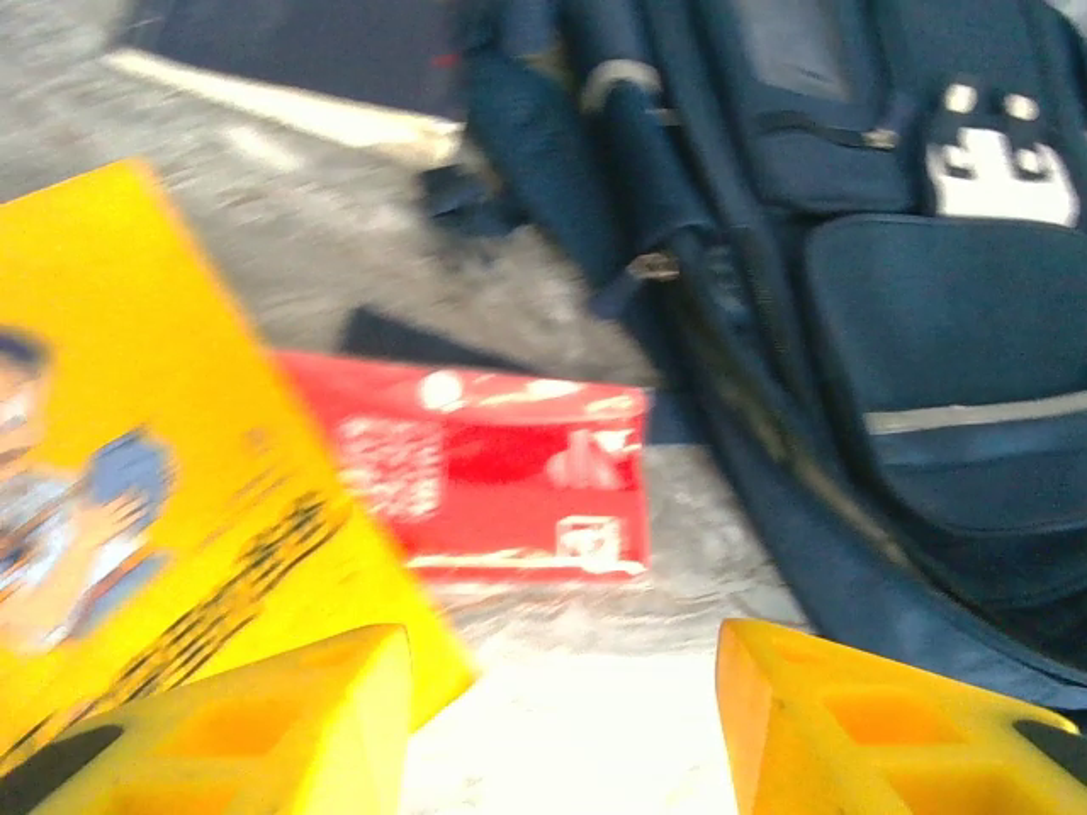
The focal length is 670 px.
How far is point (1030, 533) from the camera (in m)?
0.275
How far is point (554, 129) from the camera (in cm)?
28.4
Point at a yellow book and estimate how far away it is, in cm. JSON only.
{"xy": [136, 425], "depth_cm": 20.6}
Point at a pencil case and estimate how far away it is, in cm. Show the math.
Position in the image: (493, 484)
Opposite edges: (452, 581), (473, 370)
Size in the image = √((473 − 452)² + (581 − 370)²) = 212 px
Real size ≈ 8.1 cm
Depth = focal length × real size / size in the image = 670 × 8.1 / 212 = 25.6 cm
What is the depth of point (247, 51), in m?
0.266
